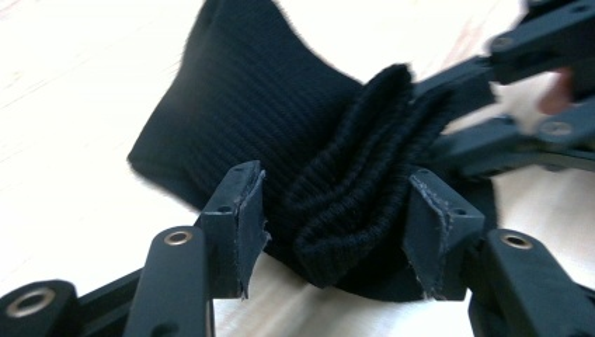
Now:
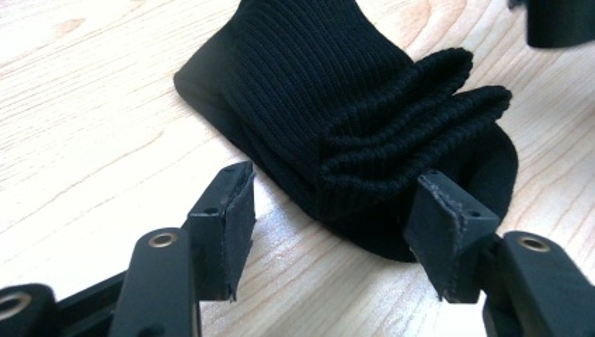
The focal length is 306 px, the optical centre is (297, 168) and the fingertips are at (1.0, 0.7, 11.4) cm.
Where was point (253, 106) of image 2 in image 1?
[221, 169]
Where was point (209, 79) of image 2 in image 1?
[167, 153]
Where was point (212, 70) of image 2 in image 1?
[169, 144]
